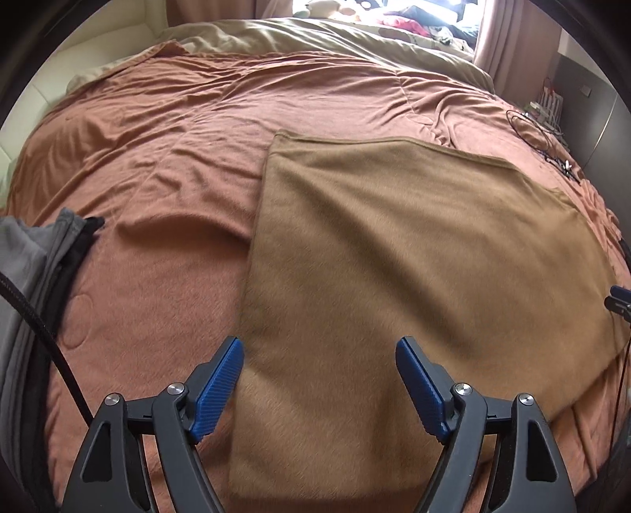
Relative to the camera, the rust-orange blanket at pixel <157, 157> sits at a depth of 249 mm.
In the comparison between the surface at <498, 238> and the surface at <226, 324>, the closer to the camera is the surface at <226, 324>.
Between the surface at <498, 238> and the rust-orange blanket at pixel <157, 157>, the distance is 408 mm.
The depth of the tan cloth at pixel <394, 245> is 166 mm.
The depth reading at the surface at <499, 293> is 148 mm.
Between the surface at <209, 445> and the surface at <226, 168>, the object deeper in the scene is the surface at <226, 168>.
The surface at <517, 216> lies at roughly 193 mm from the camera.
